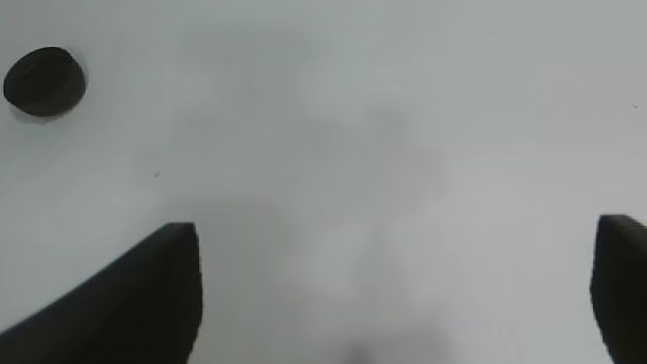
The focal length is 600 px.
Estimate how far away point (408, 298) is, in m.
0.329
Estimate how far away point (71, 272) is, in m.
0.346
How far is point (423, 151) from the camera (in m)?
0.372
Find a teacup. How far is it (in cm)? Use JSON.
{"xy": [42, 82], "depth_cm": 38.8}
